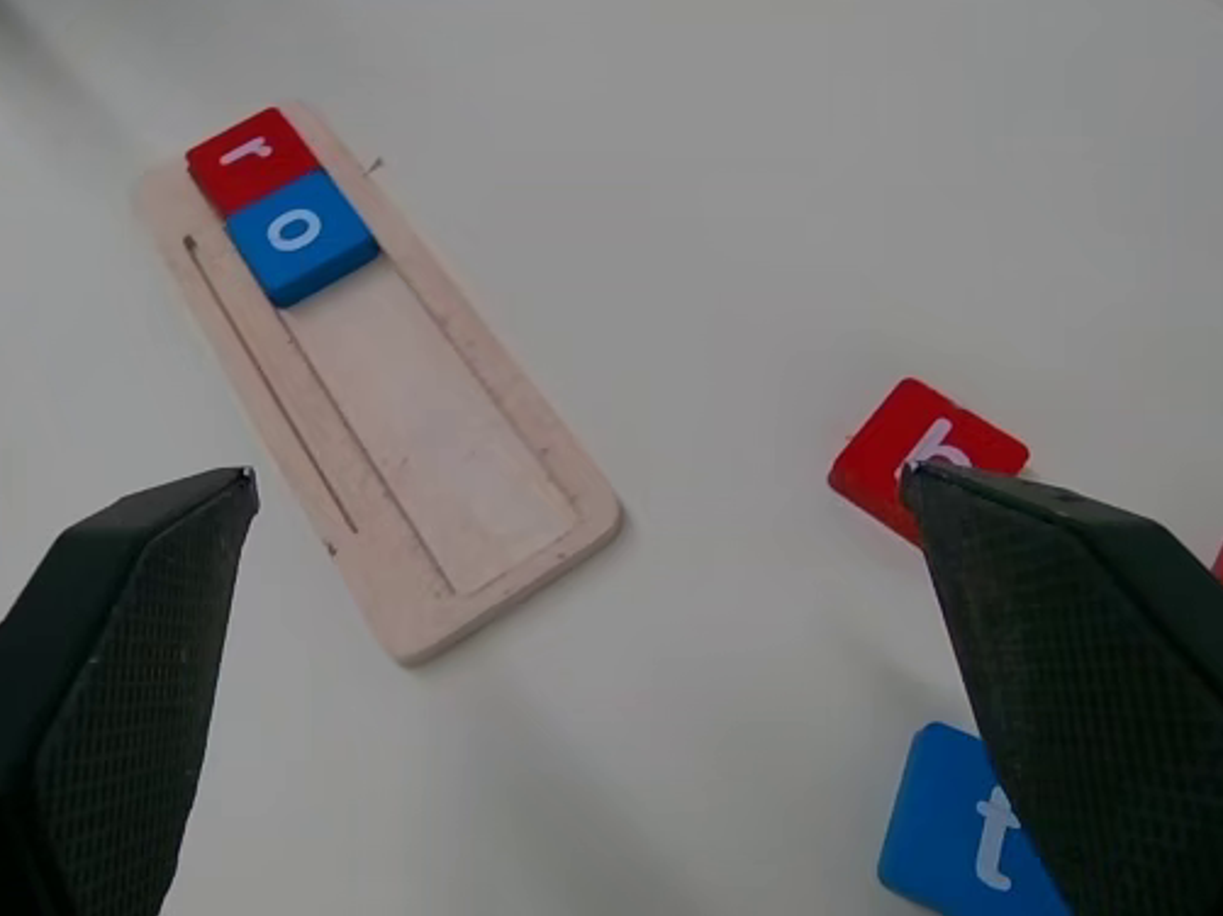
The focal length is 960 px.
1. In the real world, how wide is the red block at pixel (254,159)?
approx. 3 cm
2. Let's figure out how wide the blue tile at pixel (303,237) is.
approx. 3 cm
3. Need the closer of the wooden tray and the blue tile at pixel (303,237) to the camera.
the wooden tray
